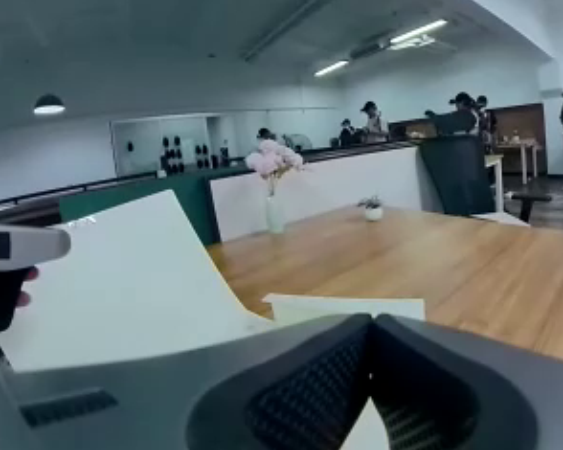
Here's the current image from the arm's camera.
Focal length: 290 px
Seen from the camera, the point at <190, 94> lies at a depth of 5.8 m.
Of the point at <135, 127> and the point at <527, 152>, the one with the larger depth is the point at <135, 127>.
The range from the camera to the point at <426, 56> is 4.4 m.
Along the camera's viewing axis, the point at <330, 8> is 3.9 m out.
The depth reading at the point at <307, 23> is 4.5 m.
